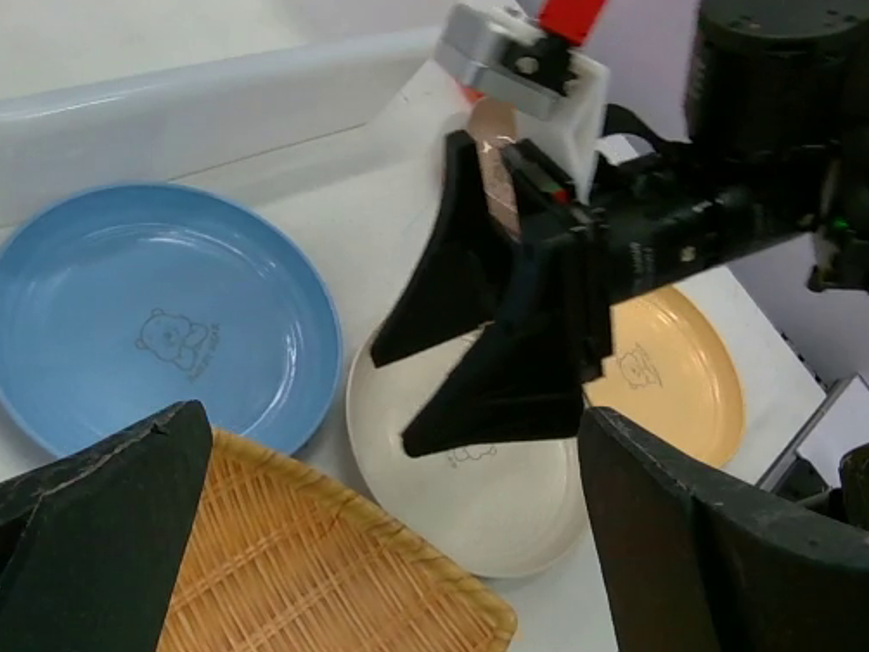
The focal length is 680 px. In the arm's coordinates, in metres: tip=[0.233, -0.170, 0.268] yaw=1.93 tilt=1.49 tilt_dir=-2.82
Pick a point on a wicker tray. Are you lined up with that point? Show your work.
Wicker tray: at (321, 630)
Spot straight below the gripper: (170, 629)
Offset right in the image: about 0.077 m
Offset up in the image: about 0.007 m
Image right, in the arm's axes = (cos(yaw), sin(yaw)) = (cos(1.93), sin(1.93)) = (-0.352, 0.936)
Image up, in the arm's axes = (-sin(yaw), cos(yaw)) = (-0.936, -0.352)
Move = offset right * image right + offset up * image up = 0.077 * (-0.352, 0.936) + 0.007 * (-0.936, -0.352) = (-0.034, 0.070) m
Target = tip + move = (0.233, -0.170) + (-0.034, 0.070) = (0.199, -0.100) m
Distance to move = sqrt((-0.034)^2 + 0.070^2) = 0.078 m
Lined up (within 0.02 m)? 0.078 >= 0.02, so no
